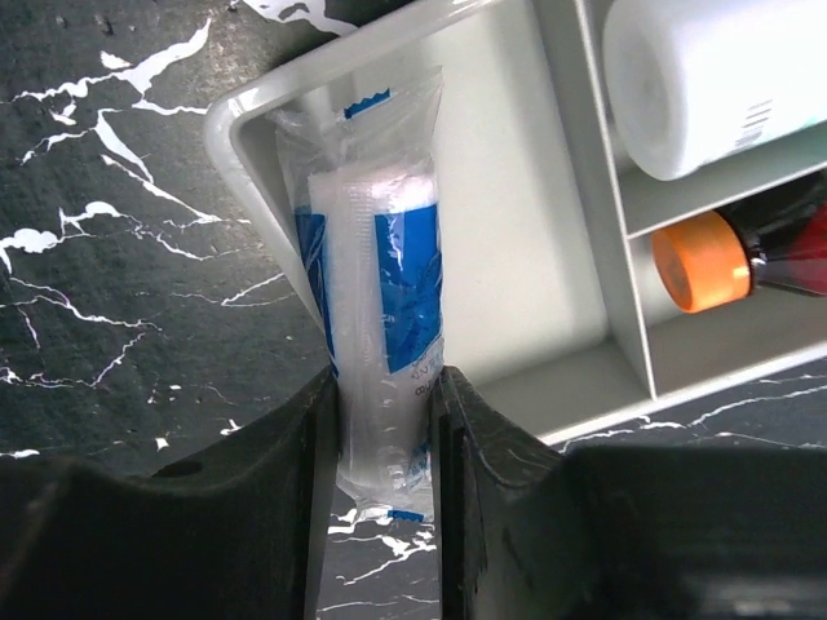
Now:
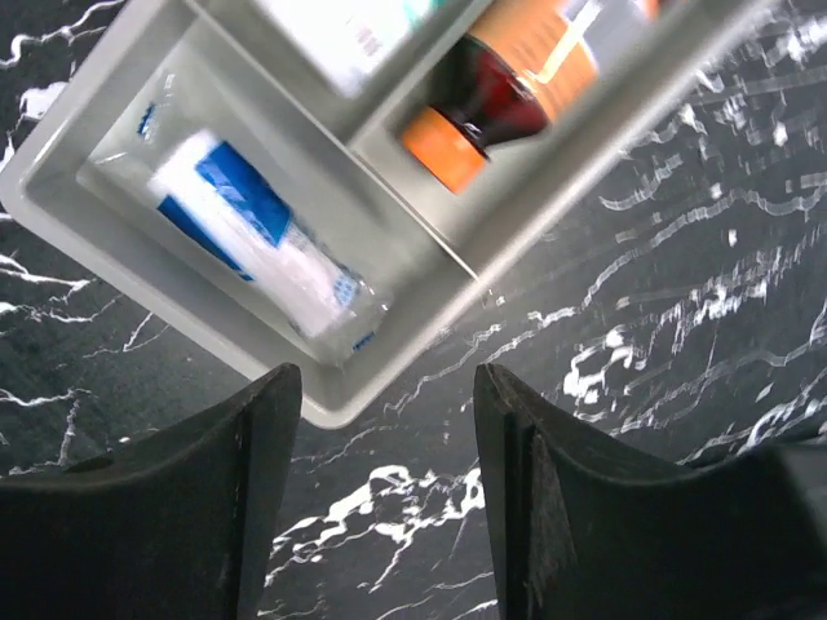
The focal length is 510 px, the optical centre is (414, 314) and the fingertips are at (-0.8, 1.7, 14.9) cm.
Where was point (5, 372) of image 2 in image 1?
[73, 276]
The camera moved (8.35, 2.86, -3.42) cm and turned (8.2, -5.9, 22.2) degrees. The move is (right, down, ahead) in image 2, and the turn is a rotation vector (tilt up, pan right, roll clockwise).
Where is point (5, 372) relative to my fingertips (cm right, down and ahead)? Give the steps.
Same point in image 1: (73, 276)
Lens distortion: small
With the camera's turn undone = (73, 276) rotated by (-8.2, 5.9, -22.2) degrees = (162, 464)
Parallax in x = 162 − 5 = 157 px
Pixels from centre = 162 − 414 = -252 px
Depth = (focal length × move right − pixels from centre × move ahead) / parallax = (510 × 8.35 − (-252) × (-3.42)) / 157 = (4258.5 − 861.84) / 157 = 3396.66 / 157 = 21.6 cm
Right of the camera ≈ -17.5 cm
Down from the camera ≈ 2.5 cm
From the fingertips = (right, down, depth) − fingertips = (-17.5, 2.5, 21.6) − (-0.8, 1.7, 14.9) = (-16.7, 0.8, 6.7) cm
Is that point where the fingertips would close? no
